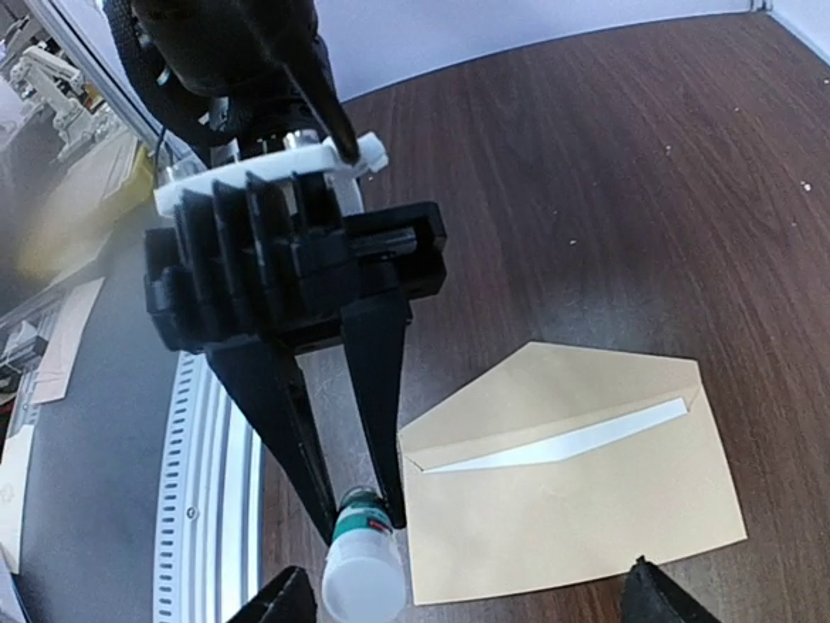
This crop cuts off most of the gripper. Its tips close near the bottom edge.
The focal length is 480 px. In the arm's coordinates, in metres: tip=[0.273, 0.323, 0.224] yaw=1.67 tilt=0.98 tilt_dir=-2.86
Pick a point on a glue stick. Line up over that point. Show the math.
Glue stick: at (363, 582)
Going straight down, the gripper lands at: (556, 594)
Error right in the image ~ -0.025 m
Error up in the image ~ 0.002 m
Image right, in the arm's axes = (cos(yaw), sin(yaw)) = (cos(1.67), sin(1.67)) = (-0.099, 0.995)
Image up, in the arm's axes = (-sin(yaw), cos(yaw)) = (-0.995, -0.099)
Move = error right * image right + error up * image up = -0.025 * (-0.099, 0.995) + 0.002 * (-0.995, -0.099) = (0.000, -0.025) m
Goal = tip + move = (0.273, 0.323) + (0.000, -0.025) = (0.273, 0.298) m
Length of the move = sqrt(0.000**2 + (-0.025)**2) = 0.025 m
Lined up before the move (within 0.02 m)? 0.025 >= 0.02, so no
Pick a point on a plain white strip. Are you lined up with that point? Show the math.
Plain white strip: at (582, 440)
Going straight down, the gripper lands at: (556, 594)
Error right in the image ~ 0.024 m
Error up in the image ~ 0.100 m
Image right, in the arm's axes = (cos(yaw), sin(yaw)) = (cos(1.67), sin(1.67)) = (-0.099, 0.995)
Image up, in the arm's axes = (-sin(yaw), cos(yaw)) = (-0.995, -0.099)
Move = error right * image right + error up * image up = 0.024 * (-0.099, 0.995) + 0.100 * (-0.995, -0.099) = (-0.102, 0.014) m
Goal = tip + move = (0.273, 0.323) + (-0.102, 0.014) = (0.171, 0.337) m
Length of the move = sqrt((-0.102)**2 + 0.014**2) = 0.103 m
Lined up (within 0.02 m)? 0.103 >= 0.02, so no
